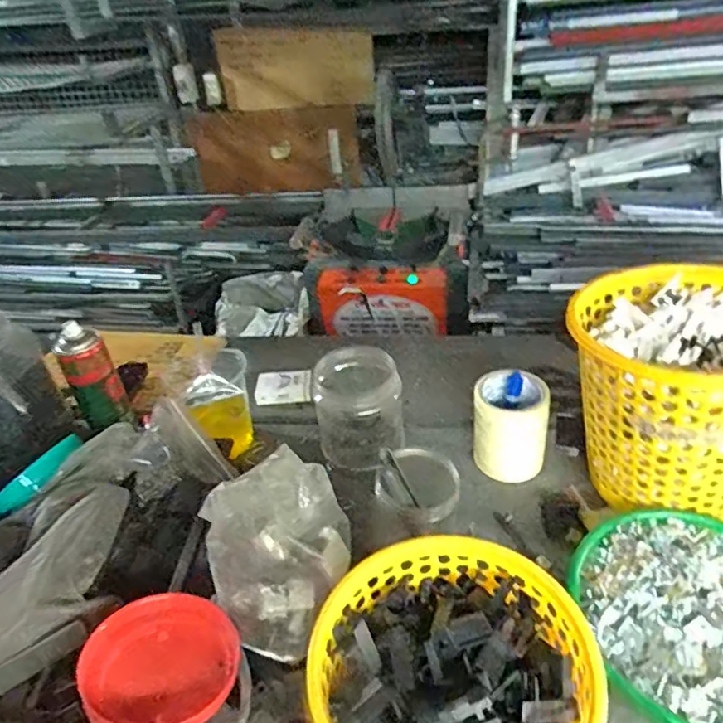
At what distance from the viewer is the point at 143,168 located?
2.28 metres

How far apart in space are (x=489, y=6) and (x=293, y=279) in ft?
3.98

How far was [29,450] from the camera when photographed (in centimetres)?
82.5

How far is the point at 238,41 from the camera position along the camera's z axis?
209.1cm

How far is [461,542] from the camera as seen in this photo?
50.3cm

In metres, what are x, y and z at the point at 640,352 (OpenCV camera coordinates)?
(0.302, -0.009, 0.640)

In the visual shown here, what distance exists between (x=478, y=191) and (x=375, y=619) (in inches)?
72.73

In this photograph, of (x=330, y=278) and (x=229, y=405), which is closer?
(x=229, y=405)

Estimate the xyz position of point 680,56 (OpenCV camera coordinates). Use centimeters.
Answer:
(84.8, -81.1, 157.5)

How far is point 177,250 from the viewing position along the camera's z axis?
7.071 ft

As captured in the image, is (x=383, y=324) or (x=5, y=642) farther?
(x=383, y=324)

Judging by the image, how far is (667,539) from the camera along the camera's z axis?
612 millimetres

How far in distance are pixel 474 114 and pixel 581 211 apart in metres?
0.63

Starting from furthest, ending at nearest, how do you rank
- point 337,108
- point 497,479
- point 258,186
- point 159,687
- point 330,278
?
point 258,186 > point 337,108 > point 330,278 > point 497,479 > point 159,687

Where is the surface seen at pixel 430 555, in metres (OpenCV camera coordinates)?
(0.059, 0.167, 0.507)

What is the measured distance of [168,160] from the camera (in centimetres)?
231.3

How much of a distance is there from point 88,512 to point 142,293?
1620mm

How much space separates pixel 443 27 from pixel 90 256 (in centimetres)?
150.0

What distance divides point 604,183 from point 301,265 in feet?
3.67

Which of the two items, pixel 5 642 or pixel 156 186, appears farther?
pixel 156 186

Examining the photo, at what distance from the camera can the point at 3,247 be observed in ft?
6.27

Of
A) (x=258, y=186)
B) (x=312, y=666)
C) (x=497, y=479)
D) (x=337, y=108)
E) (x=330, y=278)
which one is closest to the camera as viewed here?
(x=312, y=666)

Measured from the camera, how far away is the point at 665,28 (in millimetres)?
1521
